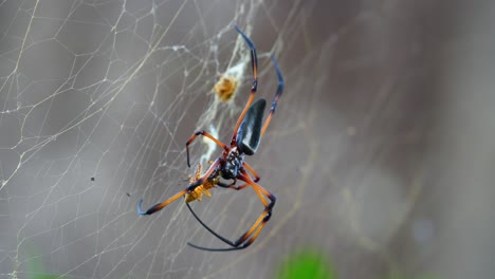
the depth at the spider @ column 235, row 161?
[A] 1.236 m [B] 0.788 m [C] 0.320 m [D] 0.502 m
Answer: [C]
